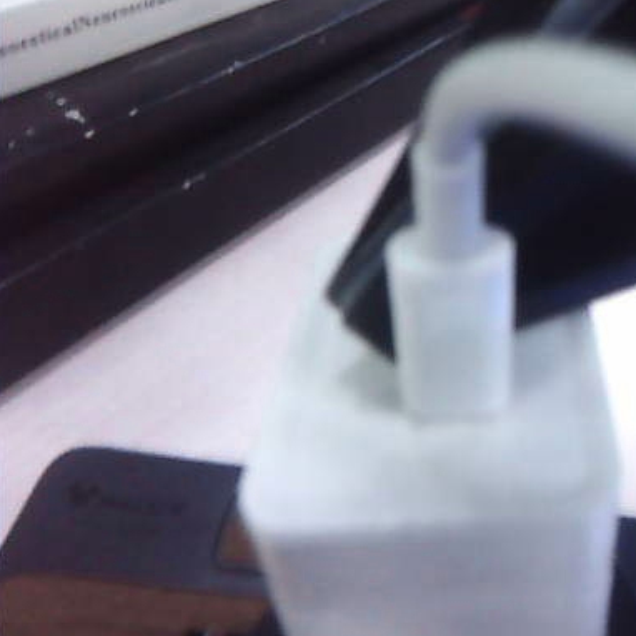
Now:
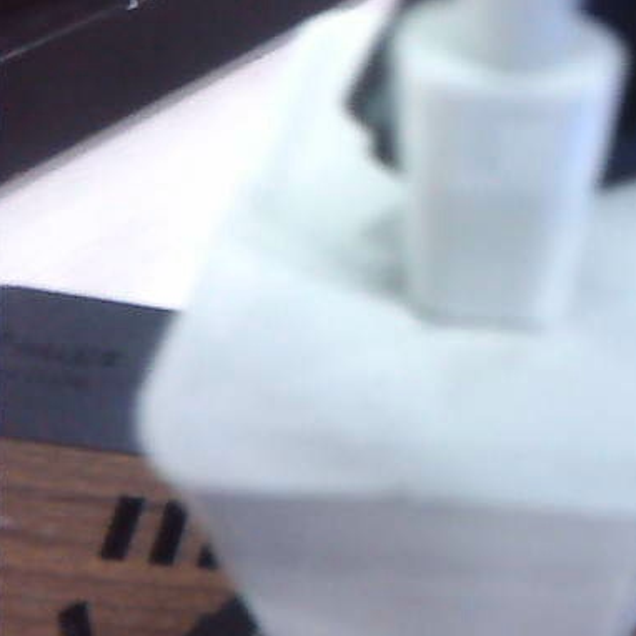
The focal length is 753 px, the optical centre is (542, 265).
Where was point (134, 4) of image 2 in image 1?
[186, 185]
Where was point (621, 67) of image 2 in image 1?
moved
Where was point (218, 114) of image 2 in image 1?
[250, 269]
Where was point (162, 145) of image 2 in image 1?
[205, 300]
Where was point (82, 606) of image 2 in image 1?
out of view
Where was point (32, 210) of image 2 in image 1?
[100, 365]
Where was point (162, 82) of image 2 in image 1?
[203, 246]
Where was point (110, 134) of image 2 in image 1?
[160, 293]
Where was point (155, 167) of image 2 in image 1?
[201, 319]
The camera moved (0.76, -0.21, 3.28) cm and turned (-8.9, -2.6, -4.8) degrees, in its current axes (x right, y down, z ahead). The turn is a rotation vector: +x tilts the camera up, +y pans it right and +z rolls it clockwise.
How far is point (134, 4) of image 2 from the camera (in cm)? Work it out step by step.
Match in image 1: (186, 185)
Lens distortion: small
With the camera's turn undone = (186, 185) rotated by (8.9, 2.6, 4.8) degrees = (229, 38)
Parallax in x = 229 − 134 = 95 px
Pixels from centre = 229 − 542 = -313 px
Depth = (focal length × move right − pixels from centre × move ahead) / parallax = (753 × 0.76 − (-313) × 3.28) / 95 = (572.28 − (-1026.64)) / 95 = 1598.92 / 95 = 16.8 cm
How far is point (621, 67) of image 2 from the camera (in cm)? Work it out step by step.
Match in image 1: it moved, so can't triangulate
Estimated depth ≈ 5.5 cm
